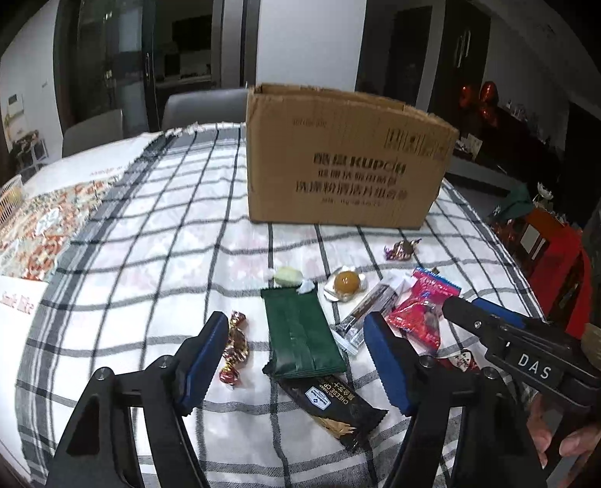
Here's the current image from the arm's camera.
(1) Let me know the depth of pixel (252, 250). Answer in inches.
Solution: Its depth is about 9.9 inches.
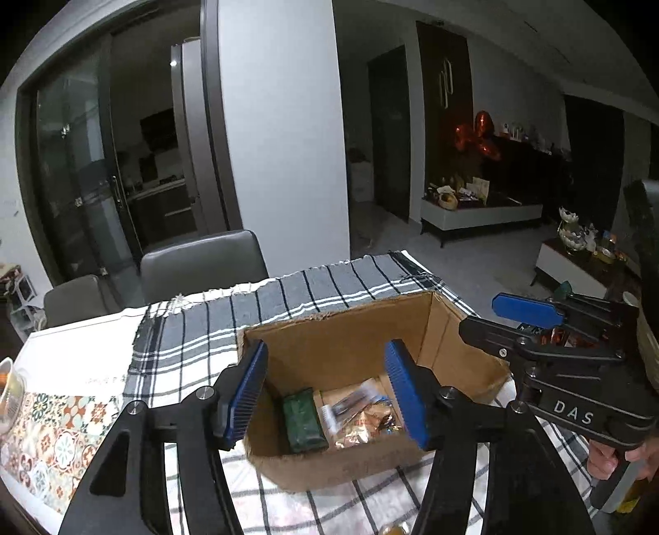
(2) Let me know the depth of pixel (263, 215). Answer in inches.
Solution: Its depth is about 50.9 inches.
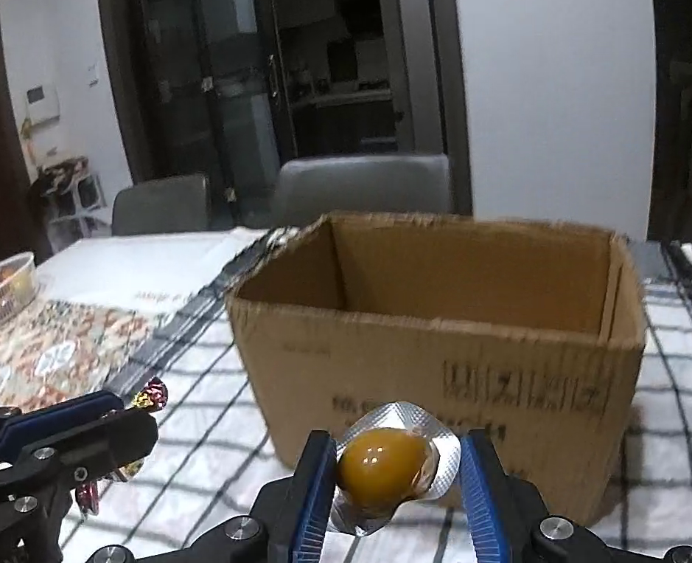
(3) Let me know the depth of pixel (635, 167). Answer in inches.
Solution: Its depth is about 45.8 inches.
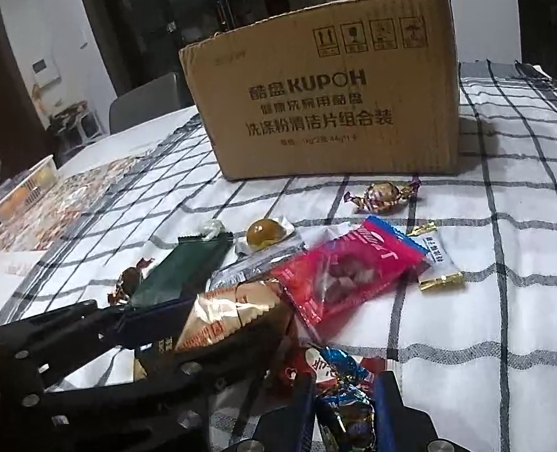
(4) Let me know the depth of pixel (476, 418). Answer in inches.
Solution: Its depth is about 4.4 inches.
